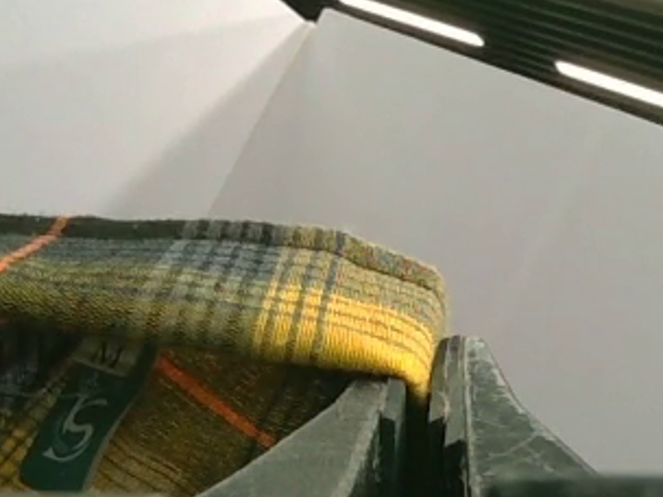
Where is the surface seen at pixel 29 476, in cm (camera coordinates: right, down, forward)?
(-5.2, 4.0, 16.0)

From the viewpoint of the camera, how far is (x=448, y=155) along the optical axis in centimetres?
88.3

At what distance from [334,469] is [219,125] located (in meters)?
0.934

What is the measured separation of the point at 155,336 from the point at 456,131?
78.3cm

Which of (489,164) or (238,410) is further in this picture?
(489,164)

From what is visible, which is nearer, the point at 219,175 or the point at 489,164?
the point at 489,164

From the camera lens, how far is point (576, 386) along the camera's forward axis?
2.418ft

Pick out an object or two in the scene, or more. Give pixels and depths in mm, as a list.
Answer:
- cloth (217, 299): 133 mm

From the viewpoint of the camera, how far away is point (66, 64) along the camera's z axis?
0.846 metres

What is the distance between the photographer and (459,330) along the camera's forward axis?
815 mm

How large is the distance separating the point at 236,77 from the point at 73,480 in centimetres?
87.4

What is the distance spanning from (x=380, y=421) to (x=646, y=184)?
2.354ft

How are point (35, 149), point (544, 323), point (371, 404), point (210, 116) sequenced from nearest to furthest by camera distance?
point (371, 404), point (544, 323), point (35, 149), point (210, 116)

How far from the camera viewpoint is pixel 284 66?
3.443 ft

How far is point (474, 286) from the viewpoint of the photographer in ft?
2.693

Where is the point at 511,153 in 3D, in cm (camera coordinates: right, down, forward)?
(18.0, -9.5, 84.5)

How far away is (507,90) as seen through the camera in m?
0.872

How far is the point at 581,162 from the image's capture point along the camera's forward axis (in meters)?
0.801
